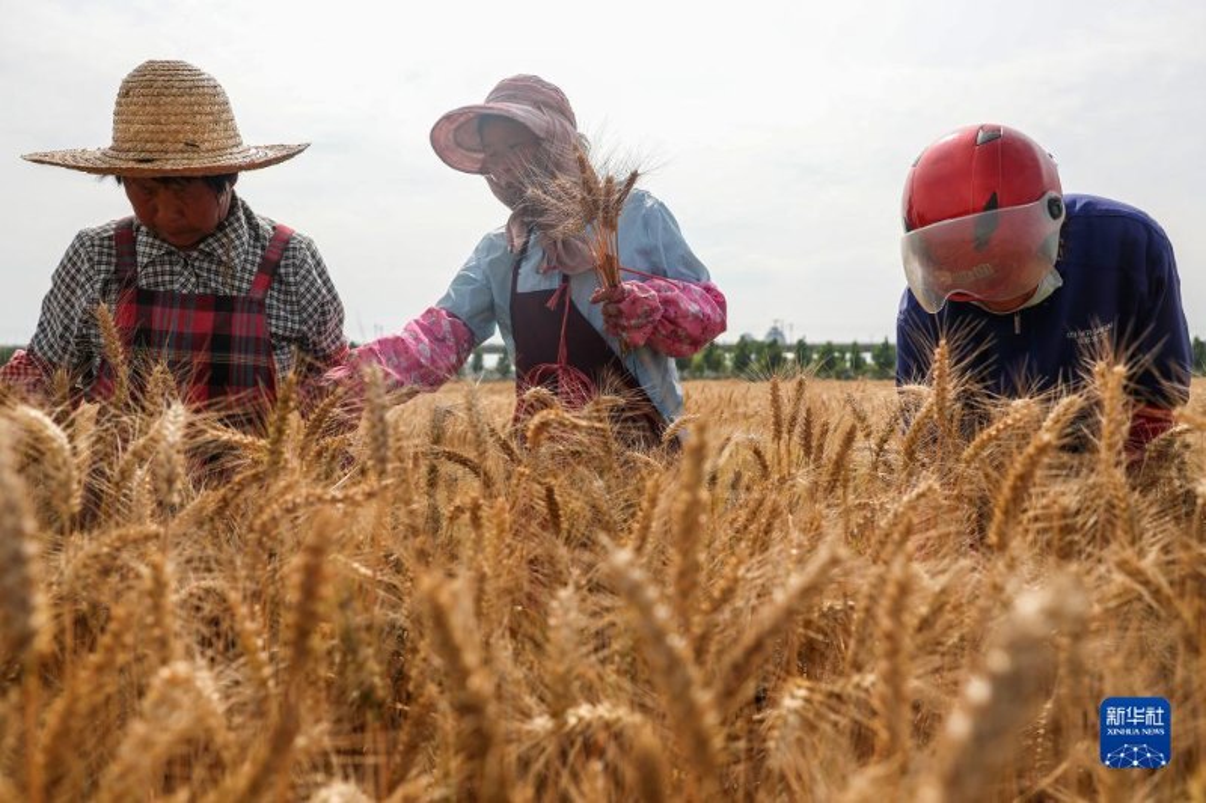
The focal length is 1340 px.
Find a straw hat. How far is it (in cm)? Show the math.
Location: (172, 128)
Edges: (24, 155), (308, 143)
Apparent size = √((308 − 24)² + (155 − 143)²) = 284 px
Actual size ≈ 43.6 cm
Depth = focal length × actual size / apparent size = 1340 × 43.6 / 284 = 205.7 cm
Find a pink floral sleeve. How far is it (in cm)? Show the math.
Location: (415, 351)
Edges: (327, 375), (472, 336)
Apparent size = √((472 − 327)² + (375 − 336)²) = 150 px
Actual size ≈ 24.8 cm
Depth = focal length × actual size / apparent size = 1340 × 24.8 / 150 = 221.5 cm
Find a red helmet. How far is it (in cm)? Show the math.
Location: (980, 216)
Edges: (936, 311), (1015, 130)
Apparent size = √((1015 − 936)² + (311 − 130)²) = 197 px
Actual size ≈ 29.3 cm
Depth = focal length × actual size / apparent size = 1340 × 29.3 / 197 = 199.3 cm
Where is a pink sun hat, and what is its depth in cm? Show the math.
Location: (504, 104)
Edges: (431, 145), (567, 98)
Apparent size = √((567 − 431)² + (145 − 98)²) = 144 px
Actual size ≈ 24.2 cm
Depth = focal length × actual size / apparent size = 1340 × 24.2 / 144 = 225.2 cm
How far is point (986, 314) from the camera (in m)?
2.176
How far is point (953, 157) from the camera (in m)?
2.007
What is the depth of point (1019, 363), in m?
2.143
